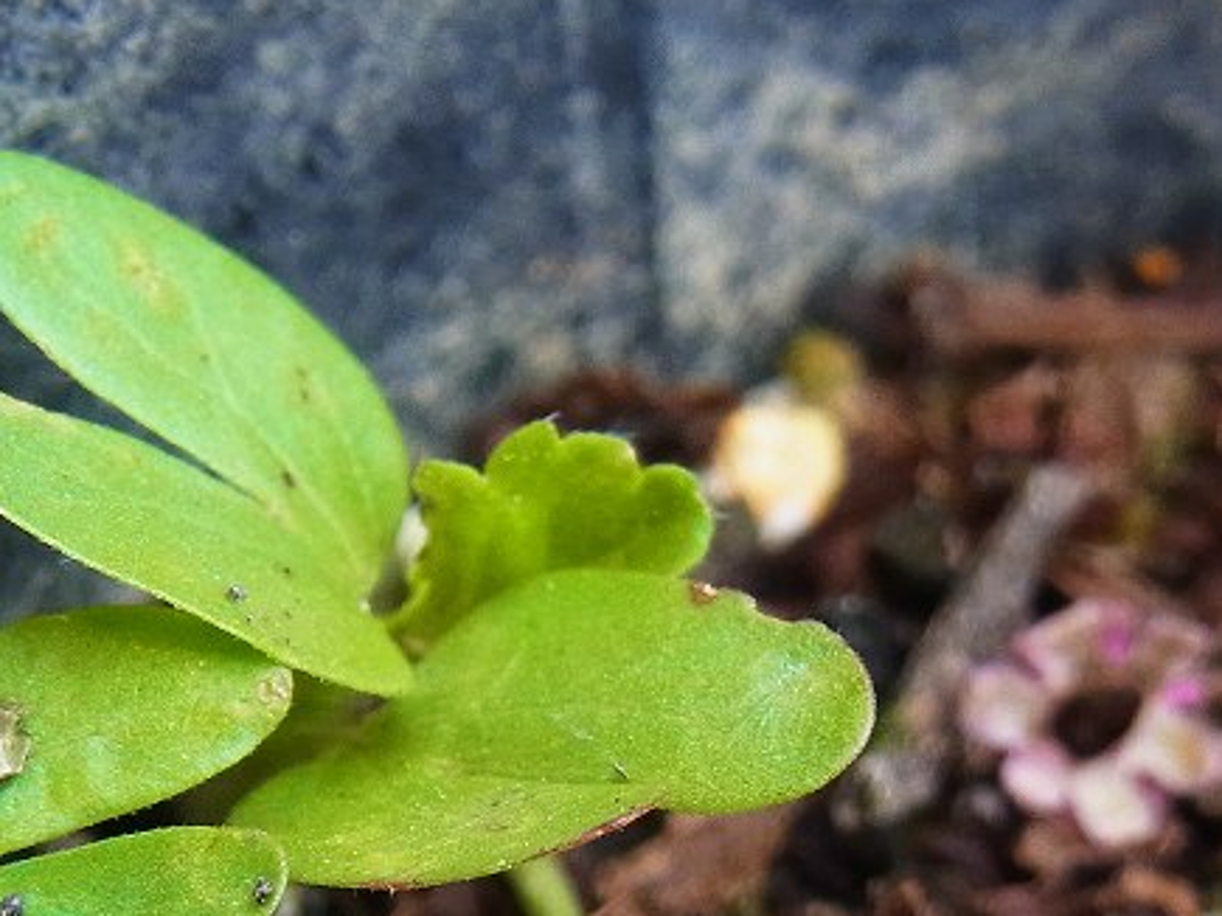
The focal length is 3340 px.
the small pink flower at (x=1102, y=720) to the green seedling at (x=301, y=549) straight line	1.0in.
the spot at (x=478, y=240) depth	3.7in.
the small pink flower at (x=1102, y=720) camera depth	3.6in.
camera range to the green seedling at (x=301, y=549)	3.1in.
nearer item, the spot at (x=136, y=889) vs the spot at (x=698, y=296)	The spot at (x=136, y=889).
